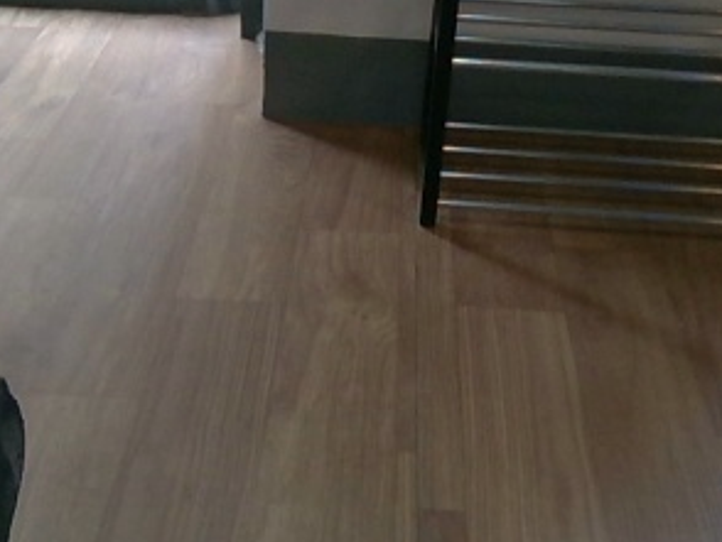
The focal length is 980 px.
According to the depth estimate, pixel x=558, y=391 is 81.6 centimeters from the camera.
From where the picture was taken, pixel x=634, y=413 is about 79.8 centimeters away.
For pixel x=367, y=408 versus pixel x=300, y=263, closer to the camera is pixel x=367, y=408.
